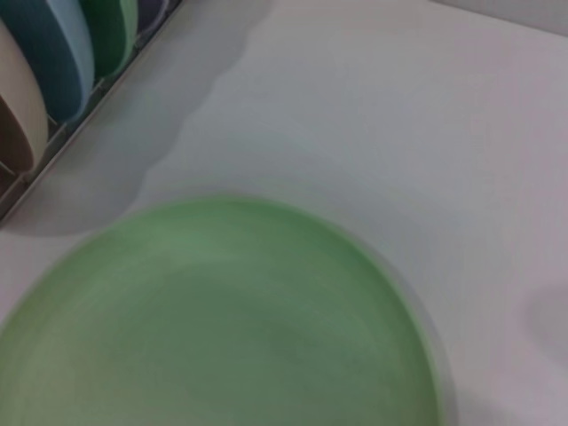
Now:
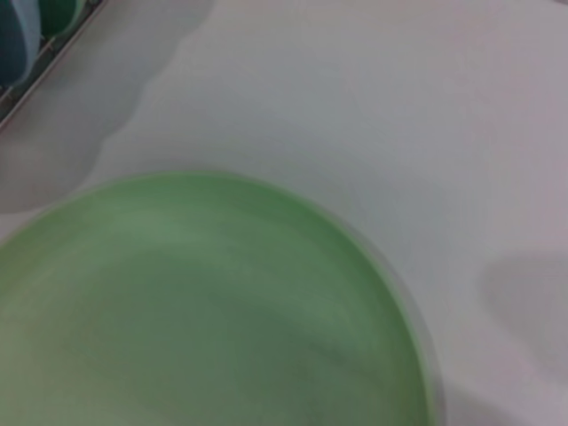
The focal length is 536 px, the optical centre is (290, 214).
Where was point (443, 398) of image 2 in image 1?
[455, 405]
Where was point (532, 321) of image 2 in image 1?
[541, 334]
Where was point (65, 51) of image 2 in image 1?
[112, 91]
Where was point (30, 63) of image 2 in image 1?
[85, 98]
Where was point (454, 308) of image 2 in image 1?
[467, 321]
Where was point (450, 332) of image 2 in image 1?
[462, 343]
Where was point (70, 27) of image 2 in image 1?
[118, 70]
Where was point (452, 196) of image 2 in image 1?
[464, 217]
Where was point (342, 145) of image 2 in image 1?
[361, 171]
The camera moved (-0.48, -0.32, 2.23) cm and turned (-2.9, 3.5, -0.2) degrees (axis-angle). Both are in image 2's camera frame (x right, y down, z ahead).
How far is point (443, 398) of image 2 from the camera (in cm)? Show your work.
Same point in image 1: (455, 405)
Lens distortion: small
With the camera's turn undone = (455, 405) rotated by (2.9, -3.5, 0.2) degrees = (417, 373)
Parallax in x = 417 - 443 = -26 px
Pixels from centre = 417 - 290 = 127 px
Depth = (focal length · move right - pixels from centre · move ahead) / parallax = (536 · (-0.48) - 127 · 2.23) / (-26) = (-257.28 - 283.21) / (-26) = -540.49 / (-26) = 20.8 cm
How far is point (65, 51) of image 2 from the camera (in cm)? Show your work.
Same point in image 1: (112, 91)
Lens distortion: small
With the camera's turn undone = (112, 91) rotated by (2.9, -3.5, 0.2) degrees = (73, 58)
Parallax in x = 73 - 65 = 8 px, too small to triangulate
Depth ≈ 29.9 cm
